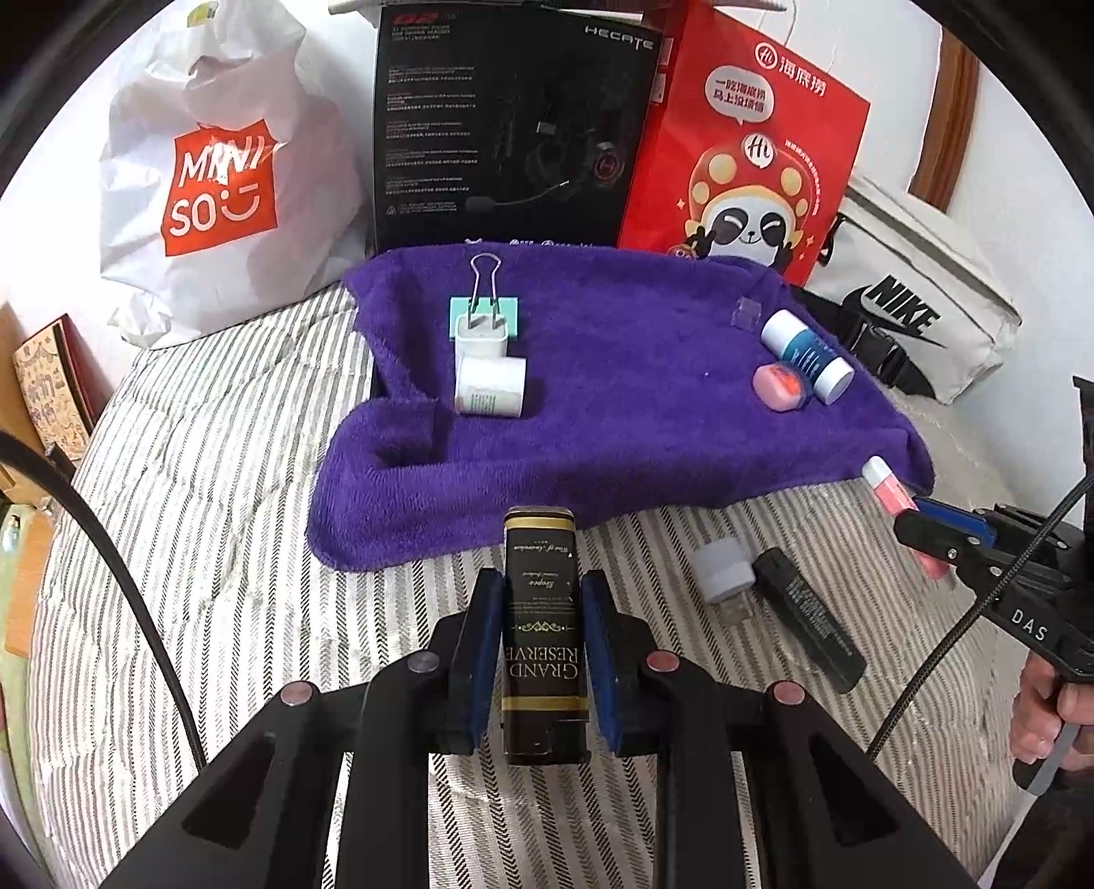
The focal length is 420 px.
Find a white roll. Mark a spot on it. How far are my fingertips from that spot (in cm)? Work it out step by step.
Where the fingertips would meet: at (539, 583), depth: about 13.1 cm
White roll: at (487, 383), depth: about 18.4 cm
Forward = object depth - fingertip depth = 18.4 - 13.1 = 5.3 cm
Right of the fingertips: about -2.3 cm
Down from the fingertips: about -7.5 cm
Total distance = sqrt(forward^2 + right^2 + down^2) = sqrt(5.3^2 + (-2.3)^2 + (-7.5)^2) = 9.5 cm
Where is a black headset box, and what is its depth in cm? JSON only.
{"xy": [511, 115], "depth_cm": 22.2}
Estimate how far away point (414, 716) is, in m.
0.064
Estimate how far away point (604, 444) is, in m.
0.202
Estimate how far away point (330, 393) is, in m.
0.211
